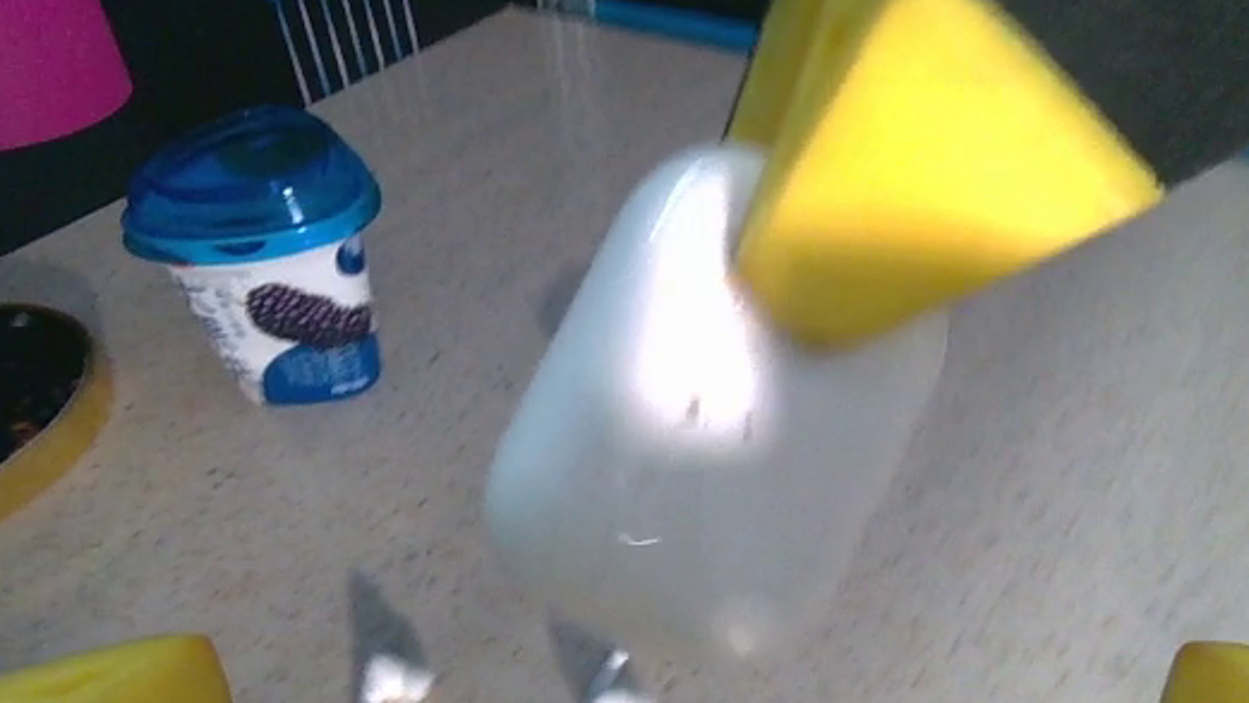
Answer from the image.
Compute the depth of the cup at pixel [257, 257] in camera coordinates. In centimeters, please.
35.6 cm

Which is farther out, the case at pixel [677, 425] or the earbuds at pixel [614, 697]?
the earbuds

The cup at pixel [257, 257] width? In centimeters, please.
12.3 cm

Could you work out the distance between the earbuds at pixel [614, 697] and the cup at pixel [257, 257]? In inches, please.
8.3 in

